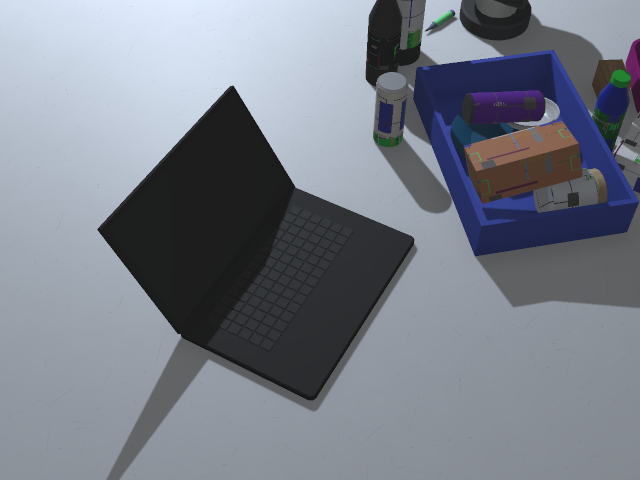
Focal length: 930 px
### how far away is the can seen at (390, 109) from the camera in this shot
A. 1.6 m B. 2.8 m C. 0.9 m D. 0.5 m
A. 1.6 m

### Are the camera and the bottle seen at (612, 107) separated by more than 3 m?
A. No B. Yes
A. No

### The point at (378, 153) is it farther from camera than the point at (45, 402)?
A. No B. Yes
B. Yes

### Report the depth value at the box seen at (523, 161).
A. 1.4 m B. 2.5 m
A. 1.4 m

